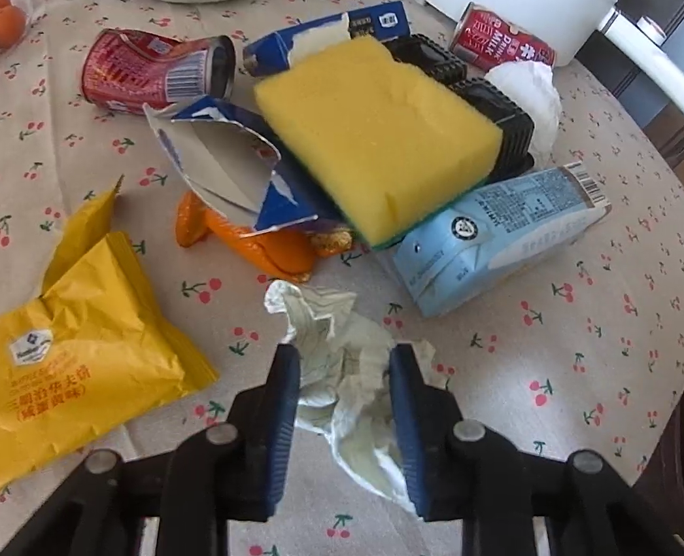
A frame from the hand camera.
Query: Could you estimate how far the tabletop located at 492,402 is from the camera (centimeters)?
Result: It's about 18.5 cm away.
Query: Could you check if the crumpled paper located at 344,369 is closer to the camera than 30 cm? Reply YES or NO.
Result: YES
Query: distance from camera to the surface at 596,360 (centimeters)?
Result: 19.7 cm or so.
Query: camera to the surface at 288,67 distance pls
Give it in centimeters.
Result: The surface at 288,67 sits about 19.0 cm away.
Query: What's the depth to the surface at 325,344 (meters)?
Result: It's about 0.133 m away.
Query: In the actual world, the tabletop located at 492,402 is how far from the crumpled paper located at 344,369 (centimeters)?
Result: 9.6 cm or so.
